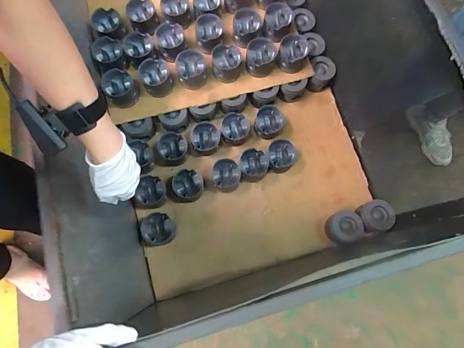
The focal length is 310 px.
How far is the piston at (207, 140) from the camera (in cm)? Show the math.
Opposite edges: (205, 121), (205, 155)
Physical span ≈ 10.9 cm
Span in the image = 155 - 121 = 34 px
Distance from the camera = focal length · physical span / span in the image = 310 · 10.9 / 34 = 99.4 cm
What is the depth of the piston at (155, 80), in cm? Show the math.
Opposite edges: (155, 59), (155, 97)
Physical span ≈ 11.7 cm
Span in the image = 97 - 59 = 38 px
Distance from the camera = focal length · physical span / span in the image = 310 · 11.7 / 38 = 95.4 cm
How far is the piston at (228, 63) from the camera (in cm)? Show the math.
Opposite edges: (227, 44), (227, 83)
Physical span ≈ 11.7 cm
Span in the image = 83 - 44 = 39 px
Distance from the camera = focal length · physical span / span in the image = 310 · 11.7 / 39 = 93.0 cm
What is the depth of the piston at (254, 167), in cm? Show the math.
Opposite edges: (253, 148), (253, 182)
Physical span ≈ 10.7 cm
Span in the image = 182 - 148 = 34 px
Distance from the camera = focal length · physical span / span in the image = 310 · 10.7 / 34 = 97.6 cm
